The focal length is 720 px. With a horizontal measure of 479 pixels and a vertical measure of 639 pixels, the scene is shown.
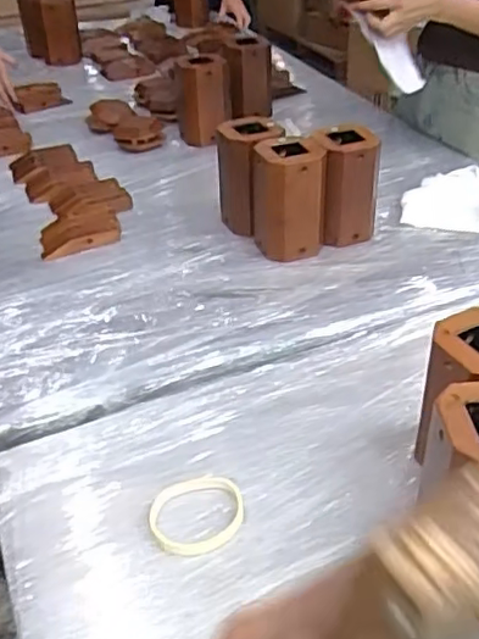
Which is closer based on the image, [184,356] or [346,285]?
[184,356]

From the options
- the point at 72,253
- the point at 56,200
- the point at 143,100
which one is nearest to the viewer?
the point at 72,253

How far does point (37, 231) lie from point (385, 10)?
73.2 cm

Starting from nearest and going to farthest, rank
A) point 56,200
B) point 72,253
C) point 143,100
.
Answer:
point 72,253 → point 56,200 → point 143,100

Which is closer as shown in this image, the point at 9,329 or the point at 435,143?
the point at 9,329

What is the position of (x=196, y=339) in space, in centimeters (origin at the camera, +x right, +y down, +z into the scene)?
(-5.7, 2.6, 97.5)

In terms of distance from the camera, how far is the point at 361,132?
112.8cm

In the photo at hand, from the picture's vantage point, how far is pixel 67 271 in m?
1.157

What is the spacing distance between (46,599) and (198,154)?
105.7cm

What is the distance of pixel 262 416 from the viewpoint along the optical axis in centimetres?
86.6

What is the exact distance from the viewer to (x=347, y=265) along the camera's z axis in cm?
112.5

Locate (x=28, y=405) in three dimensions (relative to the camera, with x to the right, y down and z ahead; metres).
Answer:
(-0.256, 0.104, 0.896)

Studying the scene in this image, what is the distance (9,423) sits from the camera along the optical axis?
2.894ft

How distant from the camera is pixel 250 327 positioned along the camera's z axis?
0.994m

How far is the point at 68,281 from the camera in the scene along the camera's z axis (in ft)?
3.725

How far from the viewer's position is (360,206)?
1119 mm

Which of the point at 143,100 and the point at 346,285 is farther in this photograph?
the point at 143,100

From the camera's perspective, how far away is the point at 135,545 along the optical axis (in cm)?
73.7

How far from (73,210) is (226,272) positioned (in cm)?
34.2

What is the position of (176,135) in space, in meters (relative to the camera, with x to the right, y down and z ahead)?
(-0.146, -0.424, 1.643)

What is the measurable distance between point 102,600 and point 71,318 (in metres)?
0.447

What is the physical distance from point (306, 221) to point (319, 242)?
0.048 metres

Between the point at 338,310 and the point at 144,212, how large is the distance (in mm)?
466
